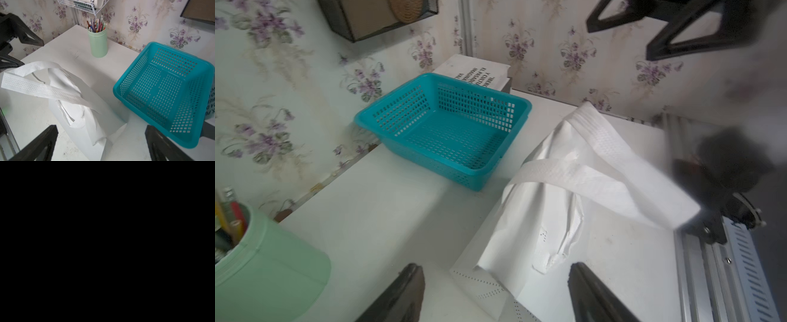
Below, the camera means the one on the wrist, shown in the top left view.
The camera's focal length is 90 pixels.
[request] Do you need to move left to be aligned with the handles at (x=40, y=87)? Answer yes or no.
[reply] Yes.
[request] How far to go forward till I'm level with the handles at (x=40, y=87)?
[reply] 0.071 m.
